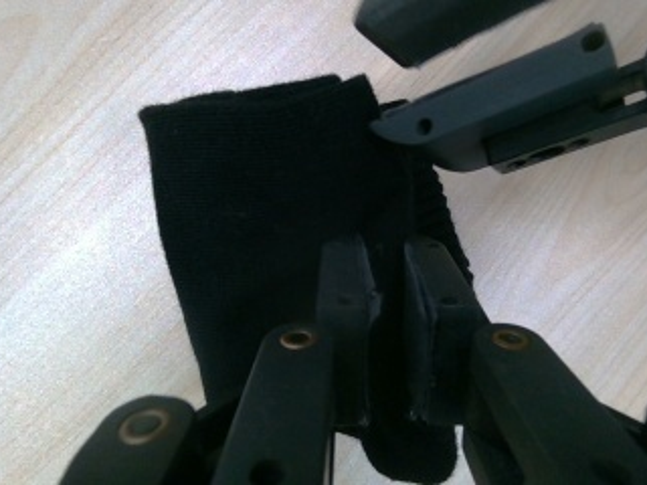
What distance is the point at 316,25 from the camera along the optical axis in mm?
136

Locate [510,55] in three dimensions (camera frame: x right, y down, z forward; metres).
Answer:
(0.065, -0.065, 0.148)

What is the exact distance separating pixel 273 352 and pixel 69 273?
84 mm

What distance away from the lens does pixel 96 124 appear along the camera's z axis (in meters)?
0.12

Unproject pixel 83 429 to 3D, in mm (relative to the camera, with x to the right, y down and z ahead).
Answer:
(-66, 52, 123)

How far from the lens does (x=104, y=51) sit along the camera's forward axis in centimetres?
12.4

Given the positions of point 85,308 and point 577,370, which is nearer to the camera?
point 85,308

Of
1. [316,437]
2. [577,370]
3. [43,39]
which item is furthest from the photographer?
[577,370]

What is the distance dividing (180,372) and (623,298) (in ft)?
0.51

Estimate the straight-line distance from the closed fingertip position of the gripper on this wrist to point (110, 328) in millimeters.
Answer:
75

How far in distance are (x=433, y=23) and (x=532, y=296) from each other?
0.10 metres

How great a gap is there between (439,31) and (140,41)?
0.276ft

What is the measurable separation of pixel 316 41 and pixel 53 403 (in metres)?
0.13

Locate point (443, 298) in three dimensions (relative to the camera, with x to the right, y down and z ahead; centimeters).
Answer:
(2.1, 0.9, 7.4)

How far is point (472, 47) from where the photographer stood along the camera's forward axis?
14.6 centimetres

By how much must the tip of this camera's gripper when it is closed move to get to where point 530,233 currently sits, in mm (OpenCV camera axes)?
(58, -11, 36)

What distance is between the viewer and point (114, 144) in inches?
4.90

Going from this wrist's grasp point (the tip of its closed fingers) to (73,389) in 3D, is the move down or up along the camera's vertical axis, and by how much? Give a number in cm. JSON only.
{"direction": "down", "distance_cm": 3.3}

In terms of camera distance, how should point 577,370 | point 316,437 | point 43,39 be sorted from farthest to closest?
point 577,370 > point 43,39 > point 316,437

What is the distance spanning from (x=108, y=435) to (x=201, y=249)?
0.04 metres

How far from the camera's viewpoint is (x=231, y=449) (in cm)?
5.1

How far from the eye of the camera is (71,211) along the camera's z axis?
122 millimetres

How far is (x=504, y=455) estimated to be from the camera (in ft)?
0.20

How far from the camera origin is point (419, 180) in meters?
0.10

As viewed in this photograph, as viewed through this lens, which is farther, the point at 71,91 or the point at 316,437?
the point at 71,91

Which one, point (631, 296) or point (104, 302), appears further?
point (631, 296)

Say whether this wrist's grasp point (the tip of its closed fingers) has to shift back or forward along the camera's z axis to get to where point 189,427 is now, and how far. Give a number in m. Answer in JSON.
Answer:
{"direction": "back", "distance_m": 0.058}
